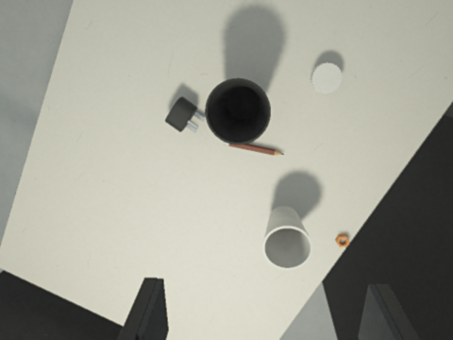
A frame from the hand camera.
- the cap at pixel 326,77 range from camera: 45 cm
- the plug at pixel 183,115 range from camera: 47 cm
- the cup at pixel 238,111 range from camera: 49 cm
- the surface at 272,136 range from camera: 50 cm
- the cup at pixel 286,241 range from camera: 52 cm
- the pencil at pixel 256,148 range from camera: 50 cm
